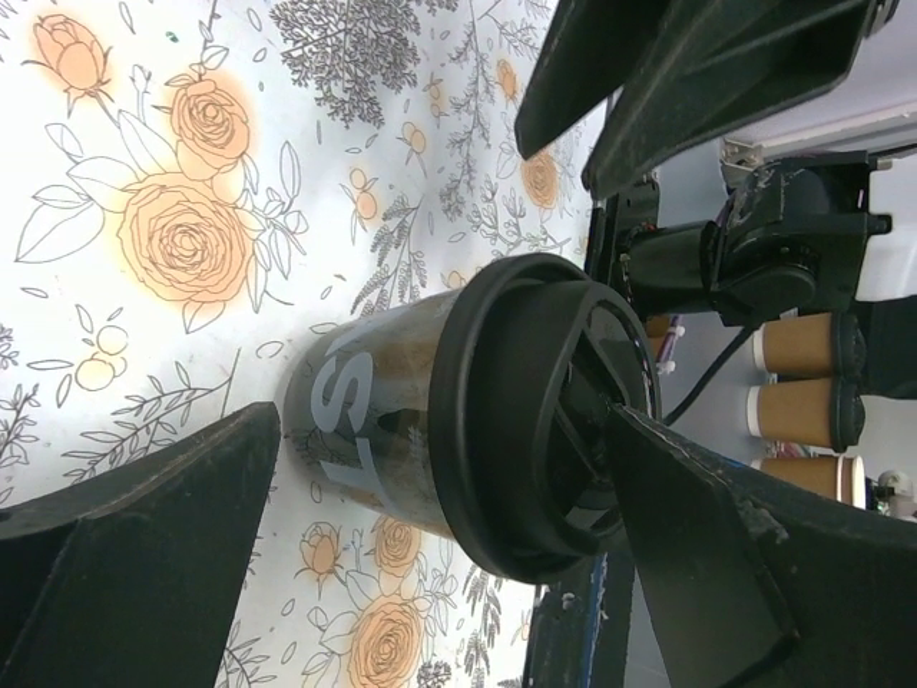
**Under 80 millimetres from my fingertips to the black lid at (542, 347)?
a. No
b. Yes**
b.

